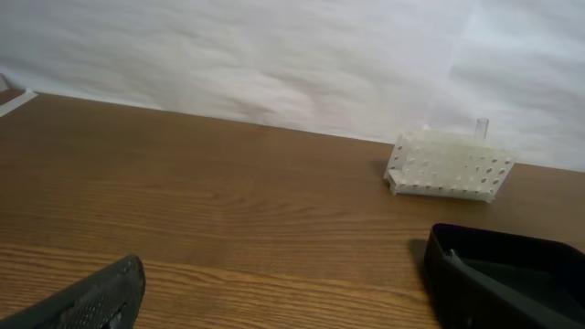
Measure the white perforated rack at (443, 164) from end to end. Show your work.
Real size: about 18.3 cm
Edge pixels: (390, 160), (509, 170)
Apparent size = sqrt((509 - 390)^2 + (170 - 160)^2) = 119 px
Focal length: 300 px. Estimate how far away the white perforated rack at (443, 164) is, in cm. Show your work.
Depth = focal length * real size / apparent size = 300 * 18.3 / 119 = 46.1 cm
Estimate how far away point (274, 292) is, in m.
0.290
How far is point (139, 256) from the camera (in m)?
0.304
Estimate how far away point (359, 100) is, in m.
0.608
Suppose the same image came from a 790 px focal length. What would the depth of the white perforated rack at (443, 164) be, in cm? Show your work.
Depth = focal length * real size / apparent size = 790 * 18.3 / 119 = 121.5 cm
